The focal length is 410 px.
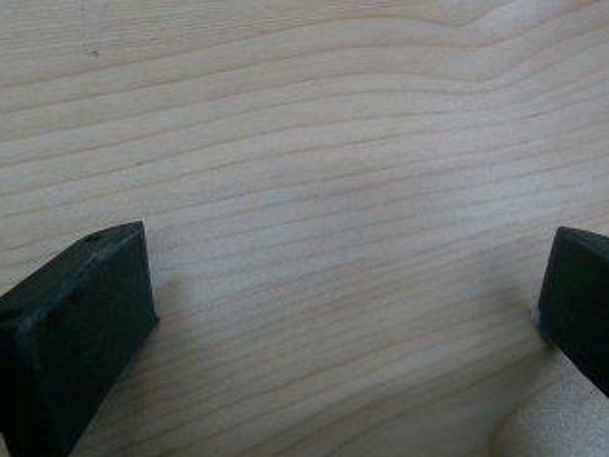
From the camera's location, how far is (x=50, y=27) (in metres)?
0.138

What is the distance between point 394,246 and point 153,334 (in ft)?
0.206

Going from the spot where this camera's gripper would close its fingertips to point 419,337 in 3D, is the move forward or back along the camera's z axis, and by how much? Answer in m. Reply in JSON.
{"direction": "back", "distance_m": 0.017}

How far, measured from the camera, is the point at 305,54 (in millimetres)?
134

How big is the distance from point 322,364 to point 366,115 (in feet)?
0.239

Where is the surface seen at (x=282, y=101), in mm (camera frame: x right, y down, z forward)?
(-7, -38, 126)

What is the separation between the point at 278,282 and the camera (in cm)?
10.2

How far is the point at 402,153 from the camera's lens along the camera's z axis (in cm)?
11.8

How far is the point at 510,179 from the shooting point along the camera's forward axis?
0.374 feet

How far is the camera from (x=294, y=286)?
0.101 meters

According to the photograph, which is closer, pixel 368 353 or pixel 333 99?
pixel 368 353

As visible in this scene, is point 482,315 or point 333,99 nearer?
point 482,315

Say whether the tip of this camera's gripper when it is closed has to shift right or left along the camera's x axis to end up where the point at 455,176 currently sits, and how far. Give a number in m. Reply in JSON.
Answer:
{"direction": "right", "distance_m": 0.032}

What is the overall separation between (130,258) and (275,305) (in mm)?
36

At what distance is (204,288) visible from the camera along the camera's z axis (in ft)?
0.332

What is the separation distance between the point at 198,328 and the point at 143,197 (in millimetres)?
40

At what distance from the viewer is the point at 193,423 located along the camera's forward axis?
0.291 feet

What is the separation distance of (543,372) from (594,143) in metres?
0.070

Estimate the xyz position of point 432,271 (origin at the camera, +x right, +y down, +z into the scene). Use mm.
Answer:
(32, 11, 103)

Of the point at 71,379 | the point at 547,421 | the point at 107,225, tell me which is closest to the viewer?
the point at 71,379

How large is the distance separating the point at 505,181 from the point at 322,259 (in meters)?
0.056

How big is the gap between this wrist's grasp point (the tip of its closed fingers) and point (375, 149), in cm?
3.2

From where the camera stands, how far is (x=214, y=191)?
0.113 meters

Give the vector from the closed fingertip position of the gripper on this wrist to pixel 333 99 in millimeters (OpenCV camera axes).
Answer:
(-1, -47, 13)

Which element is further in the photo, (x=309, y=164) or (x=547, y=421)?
(x=309, y=164)

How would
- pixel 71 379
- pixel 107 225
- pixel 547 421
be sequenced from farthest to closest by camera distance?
pixel 107 225
pixel 547 421
pixel 71 379

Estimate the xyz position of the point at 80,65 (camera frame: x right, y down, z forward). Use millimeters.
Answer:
(-71, -52, 131)
